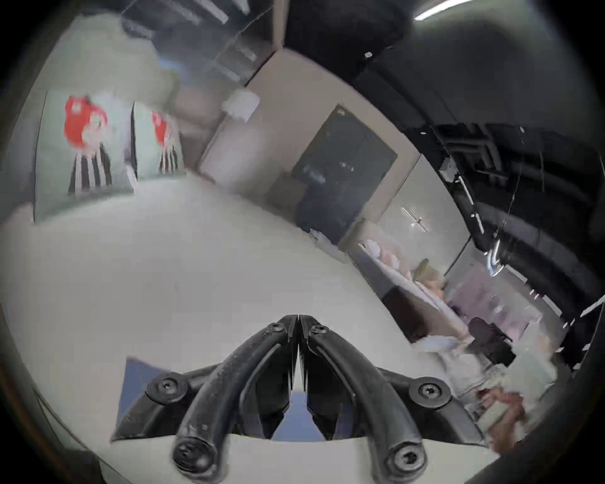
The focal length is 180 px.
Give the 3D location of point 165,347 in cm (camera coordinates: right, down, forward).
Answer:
(-22.4, 17.2, 20.0)

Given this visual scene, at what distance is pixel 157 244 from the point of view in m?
0.373

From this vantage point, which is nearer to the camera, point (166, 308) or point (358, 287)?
point (166, 308)

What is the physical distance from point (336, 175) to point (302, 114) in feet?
3.761

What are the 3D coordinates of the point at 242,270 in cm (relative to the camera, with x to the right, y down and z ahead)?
(-18.6, 8.8, 52.7)

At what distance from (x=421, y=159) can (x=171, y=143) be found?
13.131 feet

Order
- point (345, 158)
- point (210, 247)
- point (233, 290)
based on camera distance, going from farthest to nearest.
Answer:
point (345, 158), point (210, 247), point (233, 290)

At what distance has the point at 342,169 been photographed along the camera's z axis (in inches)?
111.02

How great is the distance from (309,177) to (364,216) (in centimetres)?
128.5

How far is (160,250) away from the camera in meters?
0.365

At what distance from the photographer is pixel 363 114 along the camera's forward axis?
2450 millimetres

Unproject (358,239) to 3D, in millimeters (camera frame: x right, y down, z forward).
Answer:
(986, -29, 3125)

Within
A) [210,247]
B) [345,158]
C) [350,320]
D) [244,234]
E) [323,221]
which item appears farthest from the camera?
[323,221]

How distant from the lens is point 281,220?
132.8 centimetres

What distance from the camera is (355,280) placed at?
111.6 centimetres

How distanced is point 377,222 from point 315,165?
164.3 centimetres

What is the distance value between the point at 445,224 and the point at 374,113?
10.889ft

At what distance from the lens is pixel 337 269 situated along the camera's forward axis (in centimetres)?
107.9

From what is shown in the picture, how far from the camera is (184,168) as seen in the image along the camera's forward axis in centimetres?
86.9

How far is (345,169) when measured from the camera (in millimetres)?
2826

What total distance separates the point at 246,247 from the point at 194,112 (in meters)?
1.902

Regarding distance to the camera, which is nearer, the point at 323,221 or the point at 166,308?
the point at 166,308

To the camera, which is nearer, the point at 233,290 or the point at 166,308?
the point at 166,308
